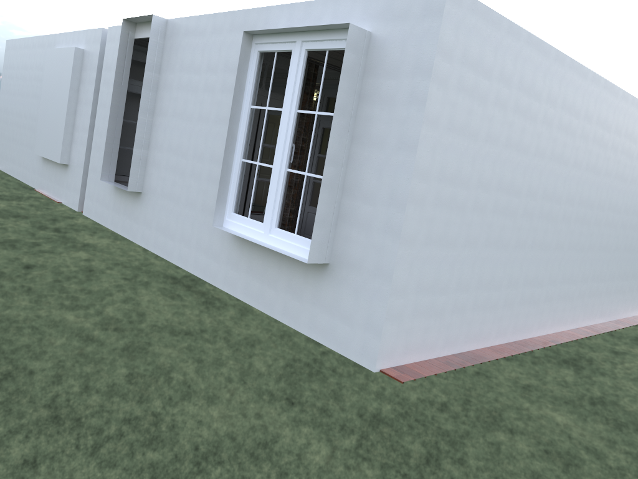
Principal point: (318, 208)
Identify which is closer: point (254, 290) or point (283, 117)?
point (283, 117)

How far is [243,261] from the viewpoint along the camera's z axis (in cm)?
570

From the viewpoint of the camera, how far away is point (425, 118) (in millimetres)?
4180

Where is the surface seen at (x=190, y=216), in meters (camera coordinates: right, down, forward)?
(-1.52, 0.09, 6.52)

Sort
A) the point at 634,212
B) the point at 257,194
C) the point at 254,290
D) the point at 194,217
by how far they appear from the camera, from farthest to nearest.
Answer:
the point at 634,212, the point at 257,194, the point at 194,217, the point at 254,290

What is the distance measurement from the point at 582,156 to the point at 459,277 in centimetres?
244

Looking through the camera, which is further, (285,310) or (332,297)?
(285,310)

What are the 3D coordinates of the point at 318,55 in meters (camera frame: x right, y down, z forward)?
(0.00, -1.92, 6.92)

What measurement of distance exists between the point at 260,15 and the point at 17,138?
8.60 meters

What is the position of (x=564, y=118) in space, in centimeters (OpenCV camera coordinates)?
(254, -93, 572)

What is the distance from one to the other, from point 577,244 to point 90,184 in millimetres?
7128

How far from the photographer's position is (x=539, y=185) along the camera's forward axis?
5.64 m

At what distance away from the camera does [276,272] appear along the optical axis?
5297 millimetres

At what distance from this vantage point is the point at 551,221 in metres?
5.97

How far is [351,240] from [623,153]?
14.6 feet

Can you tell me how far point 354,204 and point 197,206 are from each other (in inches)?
97.9

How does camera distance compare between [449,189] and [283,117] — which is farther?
[283,117]

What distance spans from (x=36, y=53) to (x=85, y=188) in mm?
4086

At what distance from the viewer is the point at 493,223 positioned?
515 centimetres

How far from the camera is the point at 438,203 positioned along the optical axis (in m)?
4.50

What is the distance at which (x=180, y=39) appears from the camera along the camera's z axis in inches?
275

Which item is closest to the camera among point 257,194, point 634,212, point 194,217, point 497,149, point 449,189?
point 449,189

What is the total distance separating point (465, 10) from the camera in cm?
426
